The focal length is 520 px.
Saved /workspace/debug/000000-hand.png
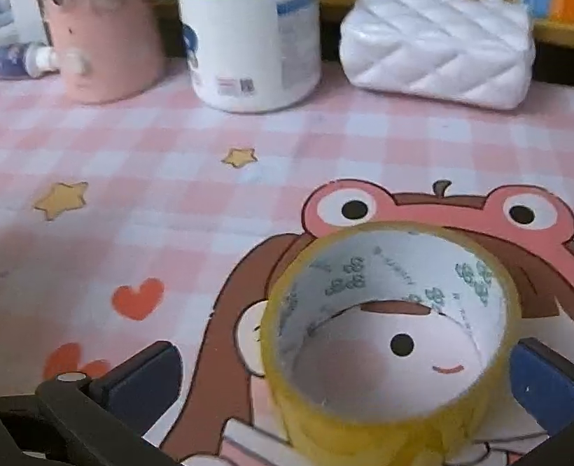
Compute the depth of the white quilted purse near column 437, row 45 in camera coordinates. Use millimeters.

Approximately 295 mm

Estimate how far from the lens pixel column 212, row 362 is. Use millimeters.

Approximately 207 mm

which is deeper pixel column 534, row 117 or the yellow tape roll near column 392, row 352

Pixel column 534, row 117

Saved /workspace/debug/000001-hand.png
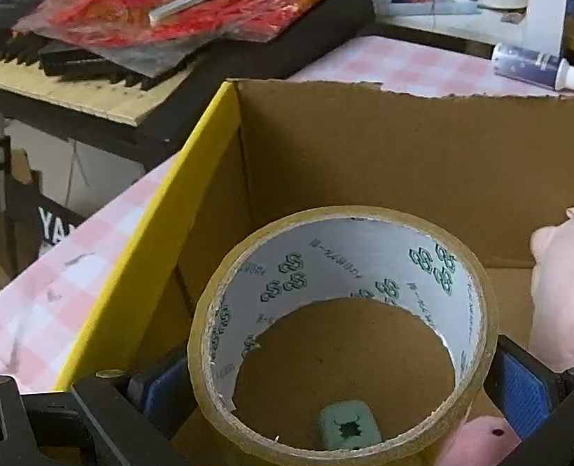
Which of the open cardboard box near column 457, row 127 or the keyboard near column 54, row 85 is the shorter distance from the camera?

The open cardboard box

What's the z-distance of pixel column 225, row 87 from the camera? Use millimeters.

Approximately 238 mm

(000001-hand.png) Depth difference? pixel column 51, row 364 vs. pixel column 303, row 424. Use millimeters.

Approximately 39 mm

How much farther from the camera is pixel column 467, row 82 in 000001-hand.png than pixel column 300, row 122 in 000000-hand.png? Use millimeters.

151 mm

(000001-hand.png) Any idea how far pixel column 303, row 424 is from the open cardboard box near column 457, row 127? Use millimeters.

Approximately 158 mm

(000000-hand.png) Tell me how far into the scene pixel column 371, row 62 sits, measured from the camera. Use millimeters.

Approximately 320 mm

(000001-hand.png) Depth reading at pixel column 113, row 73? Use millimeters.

Approximately 517 mm

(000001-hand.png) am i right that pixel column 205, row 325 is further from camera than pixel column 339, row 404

No

